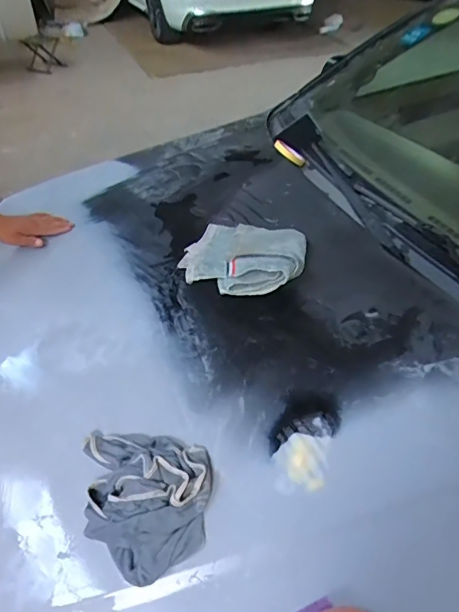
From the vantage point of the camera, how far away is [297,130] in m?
1.299

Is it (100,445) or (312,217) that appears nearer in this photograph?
(100,445)

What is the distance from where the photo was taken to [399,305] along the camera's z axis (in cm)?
81.4

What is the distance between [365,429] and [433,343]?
0.659ft

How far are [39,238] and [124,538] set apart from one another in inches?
27.59

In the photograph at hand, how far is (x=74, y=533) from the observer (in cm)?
61.3

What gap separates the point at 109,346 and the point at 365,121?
1239 mm

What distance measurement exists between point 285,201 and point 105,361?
1.887 feet

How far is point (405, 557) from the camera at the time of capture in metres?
0.575

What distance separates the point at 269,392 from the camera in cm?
70.8

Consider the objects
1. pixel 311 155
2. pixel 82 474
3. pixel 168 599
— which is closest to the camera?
pixel 168 599

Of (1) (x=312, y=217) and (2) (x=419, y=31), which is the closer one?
(1) (x=312, y=217)

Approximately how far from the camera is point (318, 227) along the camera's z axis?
0.978m

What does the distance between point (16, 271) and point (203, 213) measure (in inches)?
16.95

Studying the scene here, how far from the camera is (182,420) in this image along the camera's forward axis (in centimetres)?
69.0

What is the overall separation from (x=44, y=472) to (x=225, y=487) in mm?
271

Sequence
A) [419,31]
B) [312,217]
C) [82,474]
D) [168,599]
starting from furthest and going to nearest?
1. [419,31]
2. [312,217]
3. [82,474]
4. [168,599]

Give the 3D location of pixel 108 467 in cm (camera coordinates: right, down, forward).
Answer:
(-17.2, 22.9, 64.9)

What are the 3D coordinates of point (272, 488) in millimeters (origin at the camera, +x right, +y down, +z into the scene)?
(58, 247, 616)

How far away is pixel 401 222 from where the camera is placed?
3.395 feet

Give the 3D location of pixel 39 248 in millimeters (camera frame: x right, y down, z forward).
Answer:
(-433, -132, 1045)

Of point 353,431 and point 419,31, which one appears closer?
point 353,431

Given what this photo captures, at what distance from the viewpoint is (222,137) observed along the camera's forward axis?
1.394 metres
